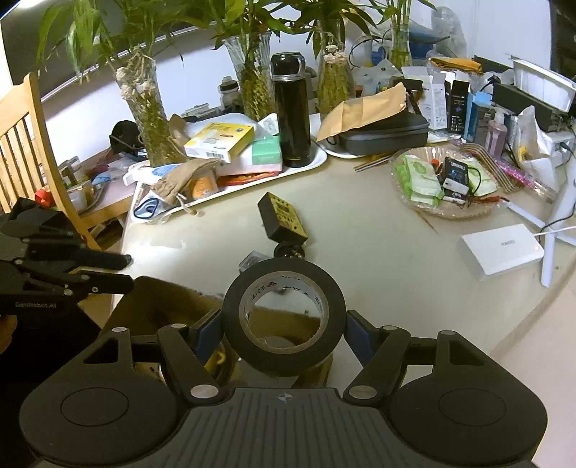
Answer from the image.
Question: So how far away from us is the box at (151, 302) in this picture? Answer in cm.
Answer: About 30.8 cm.

Question: So how far away from us is point (462, 174) in this picture? Answer in cm.
Answer: About 40.1 cm.

Question: So how far away from us is point (204, 179) in this picture? Answer in cm.
Answer: About 47.0 cm.

